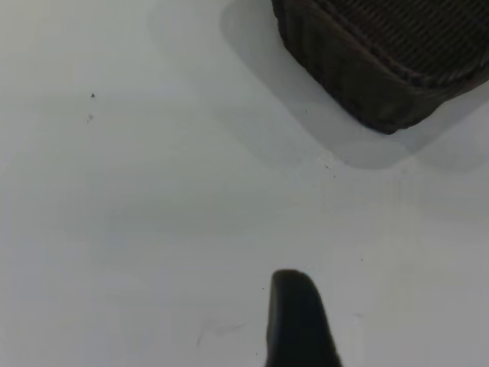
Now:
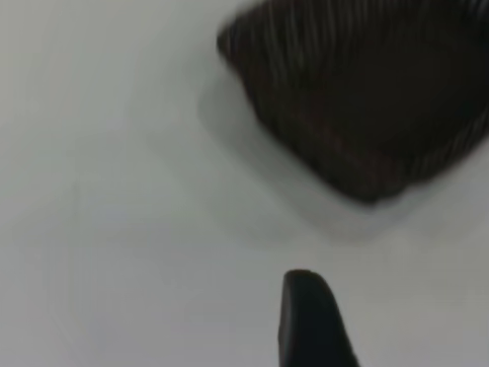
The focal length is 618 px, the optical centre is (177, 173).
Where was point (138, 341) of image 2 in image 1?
[145, 244]
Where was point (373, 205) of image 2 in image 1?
[390, 131]
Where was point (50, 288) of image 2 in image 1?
[60, 188]
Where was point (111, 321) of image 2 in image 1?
[120, 224]
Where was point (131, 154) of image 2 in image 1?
[148, 66]
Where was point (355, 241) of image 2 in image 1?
[370, 166]
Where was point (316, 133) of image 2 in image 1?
[343, 44]
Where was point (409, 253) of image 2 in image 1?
[423, 181]
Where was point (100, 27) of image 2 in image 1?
out of view
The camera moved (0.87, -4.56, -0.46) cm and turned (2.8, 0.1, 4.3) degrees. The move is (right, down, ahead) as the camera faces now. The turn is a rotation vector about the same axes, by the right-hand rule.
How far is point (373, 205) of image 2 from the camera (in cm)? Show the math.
Match in image 1: (390, 131)
Lens distortion: small
Without the rotation = (390, 131) rotated by (-2.8, -0.1, -4.3) degrees = (386, 146)
Disparity in y = 146 - 205 = -59 px
Pixels from centre = 146 - 173 = -27 px
Depth = (focal length * move down - pixels from centre * move ahead) / disparity = (618 * (-4.56) - (-27) * (-0.46)) / (-59) = (-2818.08 - 12.42) / (-59) = -2830.5 / (-59) = 48.0 cm
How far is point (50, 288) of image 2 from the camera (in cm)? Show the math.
Match in image 1: (60, 188)
Lens distortion: small
Without the rotation = (60, 188) rotated by (-2.8, -0.1, -4.3) degrees = (61, 227)
Disparity in y = 227 - 288 = -61 px
Pixels from centre = 227 - 173 = 54 px
Depth = (focal length * move down - pixels from centre * move ahead) / disparity = (618 * (-4.56) - 54 * (-0.46)) / (-61) = (-2818.08 - (-24.84)) / (-61) = -2793.24 / (-61) = 45.8 cm
